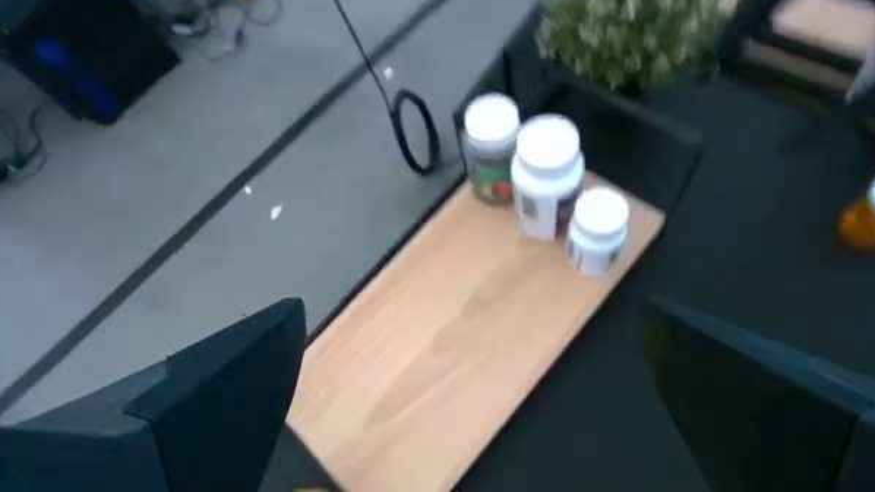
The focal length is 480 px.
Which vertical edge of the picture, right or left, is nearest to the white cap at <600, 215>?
right
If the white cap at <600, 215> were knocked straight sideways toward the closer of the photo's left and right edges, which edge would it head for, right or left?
right
